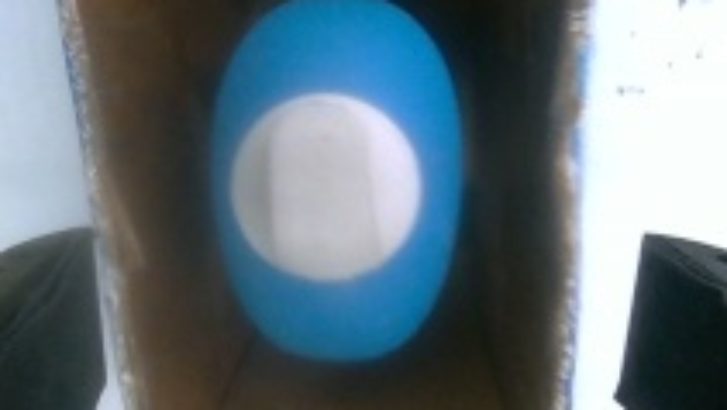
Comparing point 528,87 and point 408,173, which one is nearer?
point 408,173

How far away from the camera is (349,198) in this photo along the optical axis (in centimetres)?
12.6

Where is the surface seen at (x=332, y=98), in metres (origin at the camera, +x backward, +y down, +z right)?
(-0.126, -0.018, -0.005)

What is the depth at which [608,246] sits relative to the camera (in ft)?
1.081

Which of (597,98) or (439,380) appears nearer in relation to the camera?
(439,380)

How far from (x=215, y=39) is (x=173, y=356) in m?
0.111

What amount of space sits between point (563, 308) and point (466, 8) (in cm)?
16.9

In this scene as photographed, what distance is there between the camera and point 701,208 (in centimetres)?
32.5

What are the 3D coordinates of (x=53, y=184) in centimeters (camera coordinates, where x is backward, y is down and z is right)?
(-33.1, -1.0, -14.2)

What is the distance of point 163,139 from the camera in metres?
0.192

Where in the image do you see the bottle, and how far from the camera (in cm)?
(335,180), 12.6 cm

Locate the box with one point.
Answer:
(125, 208)

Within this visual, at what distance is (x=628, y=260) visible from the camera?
0.331 m

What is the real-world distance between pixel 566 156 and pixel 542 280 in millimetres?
31

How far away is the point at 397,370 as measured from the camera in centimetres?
24.9

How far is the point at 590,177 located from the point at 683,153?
0.123 ft

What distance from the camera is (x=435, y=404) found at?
22.4cm

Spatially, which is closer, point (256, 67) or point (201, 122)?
point (256, 67)

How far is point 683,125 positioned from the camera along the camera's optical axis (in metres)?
0.317
